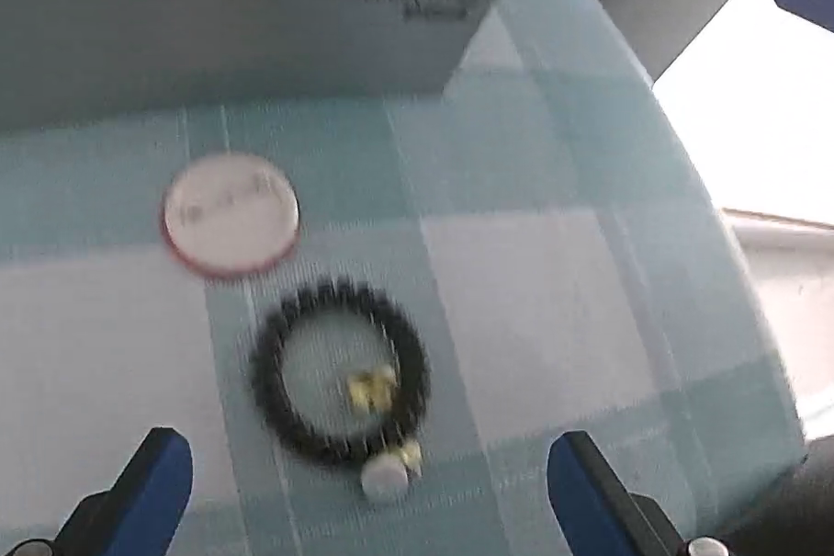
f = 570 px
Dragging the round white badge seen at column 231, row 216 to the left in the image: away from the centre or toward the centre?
away from the centre
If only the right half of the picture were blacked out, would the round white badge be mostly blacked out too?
no
